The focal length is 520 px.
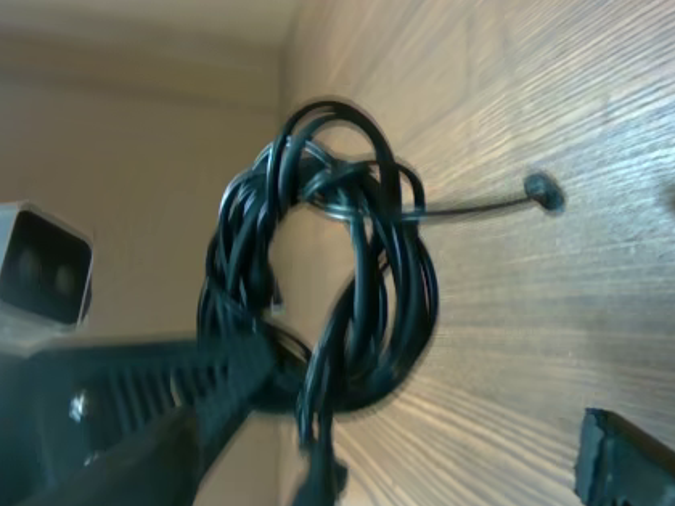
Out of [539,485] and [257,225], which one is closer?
[257,225]

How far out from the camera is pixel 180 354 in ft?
0.588

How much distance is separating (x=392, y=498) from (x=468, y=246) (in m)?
0.218

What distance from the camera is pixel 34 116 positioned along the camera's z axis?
81.2 cm

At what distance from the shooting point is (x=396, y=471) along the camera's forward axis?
0.393 meters

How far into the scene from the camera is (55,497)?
66 millimetres

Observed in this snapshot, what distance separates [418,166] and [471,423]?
17.5cm

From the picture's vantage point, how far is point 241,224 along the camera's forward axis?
0.172 m

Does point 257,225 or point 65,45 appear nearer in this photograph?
point 257,225

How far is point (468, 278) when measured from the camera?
29.5 centimetres

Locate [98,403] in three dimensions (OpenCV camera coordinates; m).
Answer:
(-0.075, 0.048, 0.175)

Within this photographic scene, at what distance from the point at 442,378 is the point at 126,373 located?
0.203 m

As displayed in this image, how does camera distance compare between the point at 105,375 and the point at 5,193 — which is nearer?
the point at 105,375

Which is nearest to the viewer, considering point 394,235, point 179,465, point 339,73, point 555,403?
point 179,465

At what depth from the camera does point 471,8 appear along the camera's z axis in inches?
11.64

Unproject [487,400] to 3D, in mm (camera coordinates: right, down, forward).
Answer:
(81, 80, 275)

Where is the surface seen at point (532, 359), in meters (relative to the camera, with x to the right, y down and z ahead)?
(0.092, 0.050, 0.237)

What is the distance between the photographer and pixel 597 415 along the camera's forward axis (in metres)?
0.085

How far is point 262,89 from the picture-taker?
898 mm

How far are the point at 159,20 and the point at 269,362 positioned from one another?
813 mm

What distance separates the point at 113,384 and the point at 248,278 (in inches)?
2.15

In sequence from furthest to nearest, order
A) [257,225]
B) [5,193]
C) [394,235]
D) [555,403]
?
[5,193] > [555,403] > [257,225] > [394,235]

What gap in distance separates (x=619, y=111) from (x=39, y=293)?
9.07 inches
